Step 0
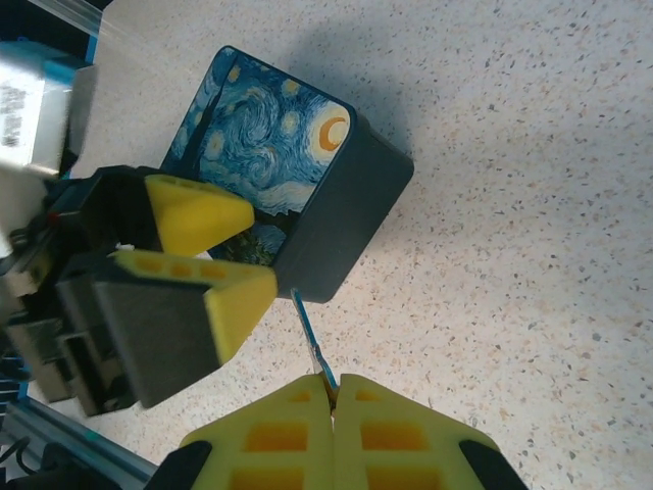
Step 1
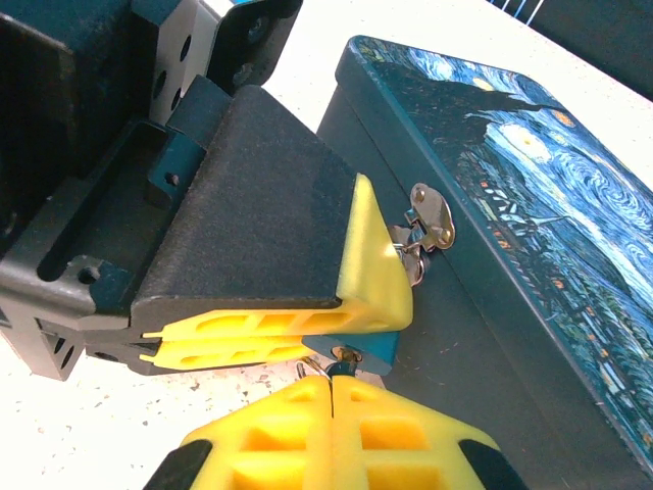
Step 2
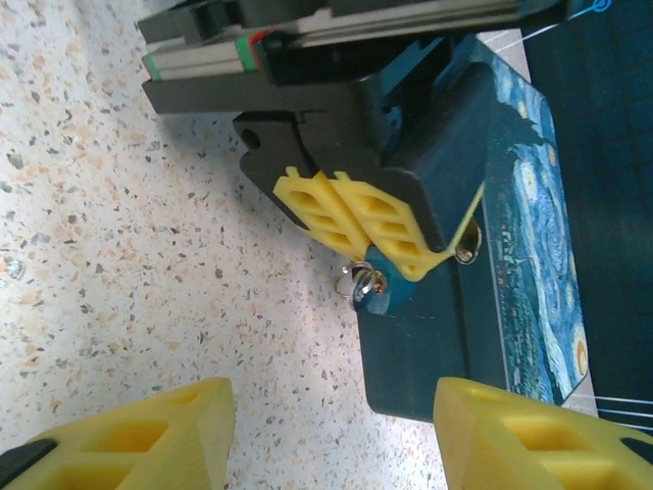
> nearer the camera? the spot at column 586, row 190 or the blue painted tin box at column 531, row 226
the blue painted tin box at column 531, row 226
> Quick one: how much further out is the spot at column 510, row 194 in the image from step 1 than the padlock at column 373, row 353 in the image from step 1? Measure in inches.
0.8 inches
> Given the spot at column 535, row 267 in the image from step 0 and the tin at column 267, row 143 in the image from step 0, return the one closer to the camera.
the spot at column 535, row 267 in the image from step 0
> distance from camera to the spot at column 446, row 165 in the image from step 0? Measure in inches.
10.1 inches
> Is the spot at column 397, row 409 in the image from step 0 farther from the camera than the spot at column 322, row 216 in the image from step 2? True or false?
false
